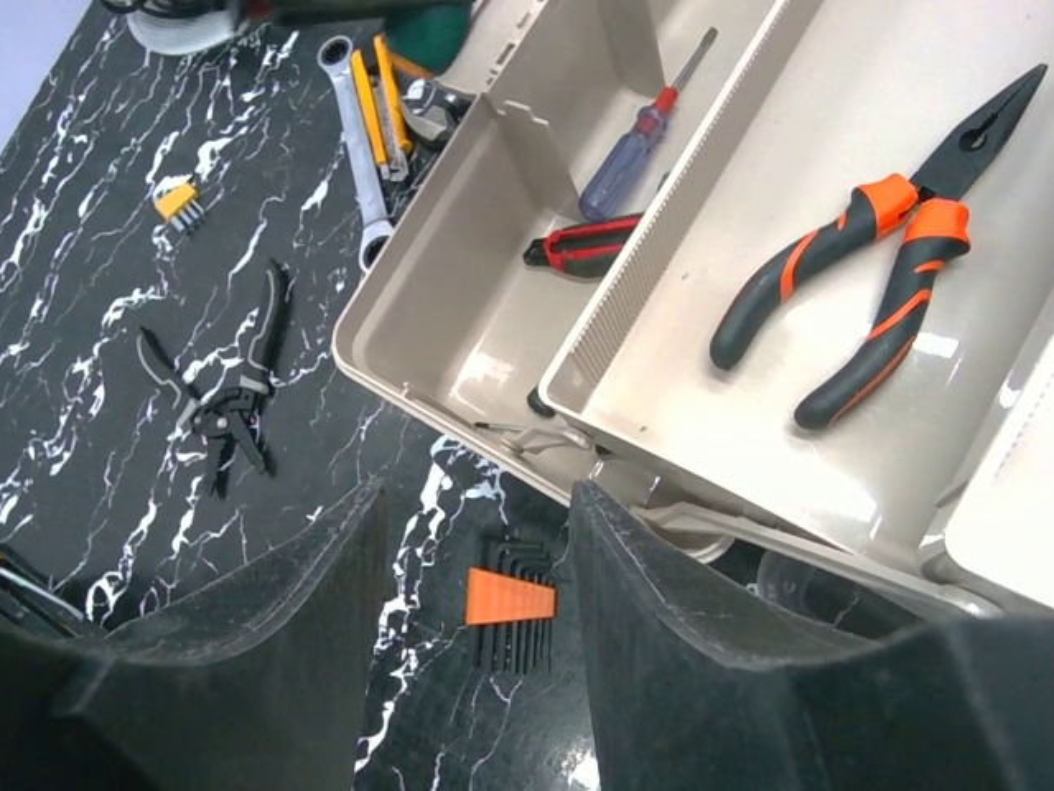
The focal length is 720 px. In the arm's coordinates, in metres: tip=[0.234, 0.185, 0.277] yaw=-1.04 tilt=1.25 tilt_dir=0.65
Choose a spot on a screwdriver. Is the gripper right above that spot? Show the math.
Screwdriver: at (613, 182)
Where the gripper would land: (630, 595)
Offset right in the picture ≈ 0.015 m (measured parallel to the ground, though from here the point appears left of the landing spot)
Offset up in the picture ≈ 0.236 m
Picture right, in the arm's axes = (cos(yaw), sin(yaw)) = (cos(-1.04), sin(-1.04)) = (0.506, -0.862)
Picture up, in the arm's axes = (-sin(yaw), cos(yaw)) = (0.862, 0.506)
Move = offset right × picture right + offset up × picture up = 0.015 × (0.506, -0.862) + 0.236 × (0.862, 0.506) = (0.211, 0.106) m
New position = tip + move = (0.234, 0.185) + (0.211, 0.106) = (0.445, 0.291) m
Length of the move = √(0.211² + 0.106²) = 0.236 m
Lined up (within 0.02 m)? 0.236 ≥ 0.02, so no
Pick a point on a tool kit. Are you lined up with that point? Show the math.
Tool kit: at (835, 83)
Where the gripper would land: (630, 595)
Offset right in the picture ≈ 0.120 m
Offset up in the picture ≈ 0.189 m
Picture right, in the arm's axes = (cos(yaw), sin(yaw)) = (cos(-1.04), sin(-1.04)) = (0.506, -0.862)
Picture up, in the arm's axes = (-sin(yaw), cos(yaw)) = (0.862, 0.506)
Move = offset right × picture right + offset up × picture up = 0.120 × (0.506, -0.862) + 0.189 × (0.862, 0.506) = (0.224, -0.008) m
New position = tip + move = (0.234, 0.185) + (0.224, -0.008) = (0.458, 0.177) m
Length of the move = √(0.224² + (-0.008)²) = 0.224 m
Lined up (within 0.02 m)? 0.224 ≥ 0.02, so no
